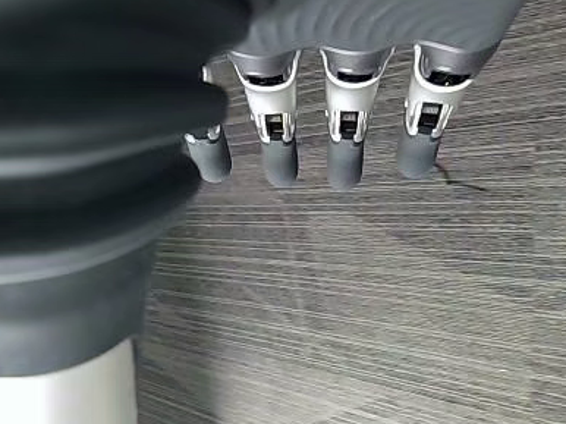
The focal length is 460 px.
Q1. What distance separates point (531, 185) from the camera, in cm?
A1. About 60.9 centimeters.

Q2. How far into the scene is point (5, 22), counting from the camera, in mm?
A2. It's roughly 49 millimeters from the lens.

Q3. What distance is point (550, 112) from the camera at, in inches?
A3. I'd estimate 22.6 inches.

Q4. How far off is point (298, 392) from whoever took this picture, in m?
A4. Approximately 1.001 meters.

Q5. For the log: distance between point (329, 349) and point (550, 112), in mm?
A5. About 577 millimeters.

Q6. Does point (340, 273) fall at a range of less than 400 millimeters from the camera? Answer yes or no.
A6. no

